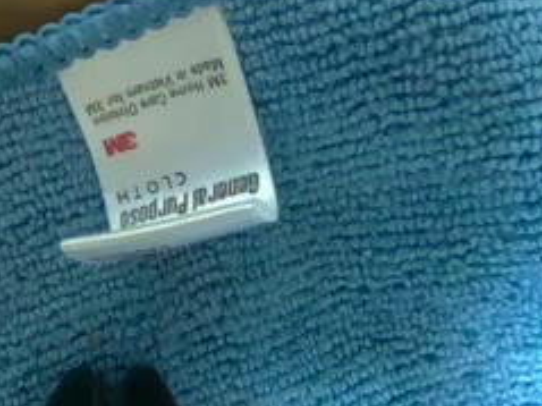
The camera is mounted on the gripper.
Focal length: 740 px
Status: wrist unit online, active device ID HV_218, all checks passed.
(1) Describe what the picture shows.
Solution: A close-up of a blue textured cloth with a white 3M tag that appears upside down, and dark gripper tips at the bottom edge.
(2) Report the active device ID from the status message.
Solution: HV_218
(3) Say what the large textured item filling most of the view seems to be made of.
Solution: Looped microfiber fabric
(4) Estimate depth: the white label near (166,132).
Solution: 9.1 centimeters
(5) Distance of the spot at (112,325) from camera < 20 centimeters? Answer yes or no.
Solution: yes
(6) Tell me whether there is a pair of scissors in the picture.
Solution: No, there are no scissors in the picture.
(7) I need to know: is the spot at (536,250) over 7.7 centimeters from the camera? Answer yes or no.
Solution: yes
